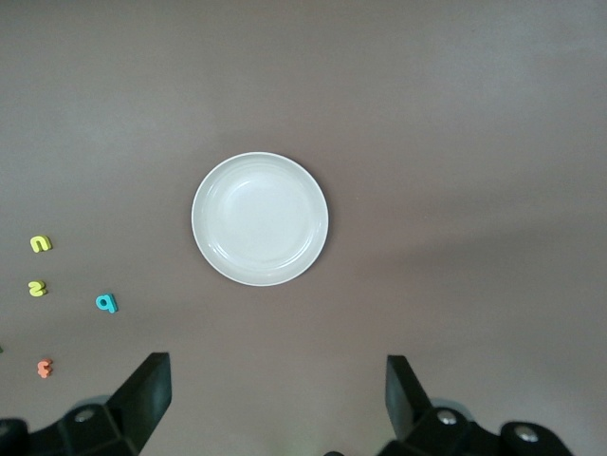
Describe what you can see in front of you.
A grey-brown surface fills the view, with a round white plate near the middle. A few small, colourful letter-shaped pieces lie to the left, and my two black gripper fingers show at the bottom edge.
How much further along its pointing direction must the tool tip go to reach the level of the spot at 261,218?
0.397 meters.
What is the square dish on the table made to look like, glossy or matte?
The dish is actually round rather than square, and it looks glossy.
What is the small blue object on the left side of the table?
It is a small blue toy letter that looks like a q or an a.
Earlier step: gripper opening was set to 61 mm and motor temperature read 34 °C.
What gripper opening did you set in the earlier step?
I set the gripper opening to 61 mm.
